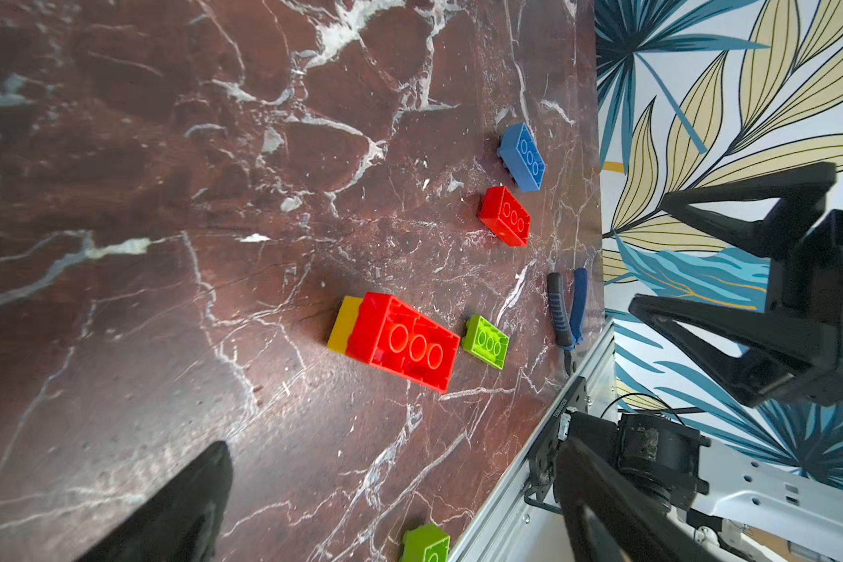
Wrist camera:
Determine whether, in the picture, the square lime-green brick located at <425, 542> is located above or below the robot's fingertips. below
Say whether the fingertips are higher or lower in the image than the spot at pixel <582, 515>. higher
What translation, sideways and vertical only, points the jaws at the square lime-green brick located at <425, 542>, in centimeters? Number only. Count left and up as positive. (-2.3, -19.6)
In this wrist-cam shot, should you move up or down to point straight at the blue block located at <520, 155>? up
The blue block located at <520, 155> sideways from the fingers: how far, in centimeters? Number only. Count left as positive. -12.5
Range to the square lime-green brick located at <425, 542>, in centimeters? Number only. 24.7
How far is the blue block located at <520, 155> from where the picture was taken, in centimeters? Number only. 32.8
